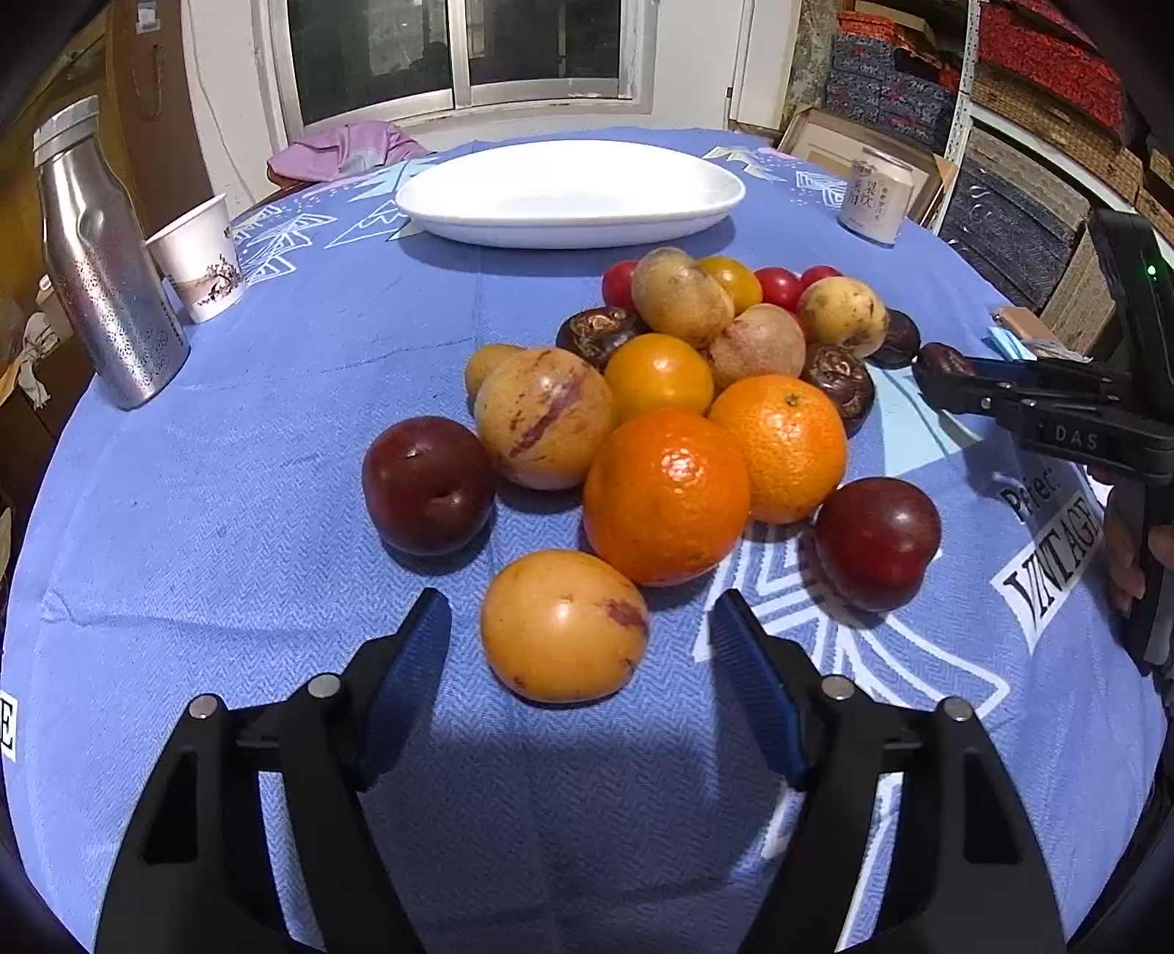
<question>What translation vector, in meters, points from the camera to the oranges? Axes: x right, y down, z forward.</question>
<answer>(0.019, 0.003, 0.100)</answer>
